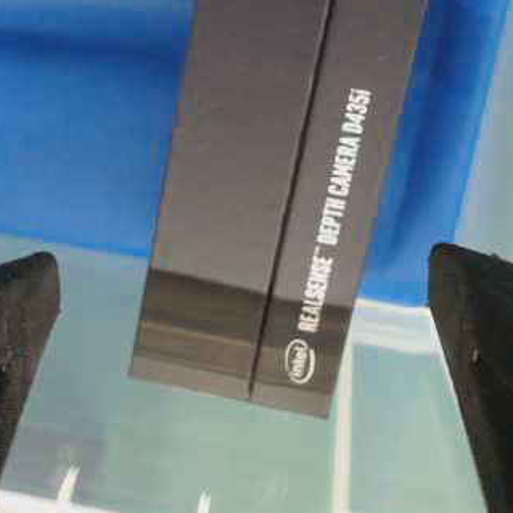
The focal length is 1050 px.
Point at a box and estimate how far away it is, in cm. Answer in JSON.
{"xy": [298, 106], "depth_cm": 24.3}
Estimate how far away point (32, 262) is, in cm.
14.9
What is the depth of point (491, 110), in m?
0.33
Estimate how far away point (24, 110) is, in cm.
33.8
